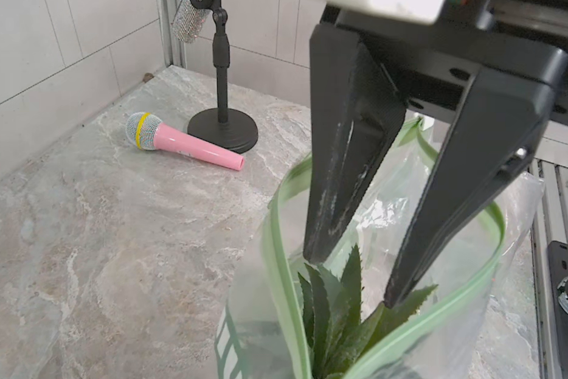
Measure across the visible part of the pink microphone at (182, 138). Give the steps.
Physical span ≈ 13.9 cm
Edges: (126, 126), (222, 148)
Span in the image = √((222 - 126)² + (148 - 126)²) = 98 px
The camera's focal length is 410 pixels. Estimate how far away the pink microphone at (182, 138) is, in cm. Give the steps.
Distance from the camera = focal length × physical span / span in the image = 410 × 13.9 / 98 = 58.2 cm
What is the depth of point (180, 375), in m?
0.40
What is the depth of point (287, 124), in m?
0.72
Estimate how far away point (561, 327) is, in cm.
48.5
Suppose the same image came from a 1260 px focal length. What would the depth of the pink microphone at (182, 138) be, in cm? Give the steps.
Distance from the camera = focal length × physical span / span in the image = 1260 × 13.9 / 98 = 178.7 cm
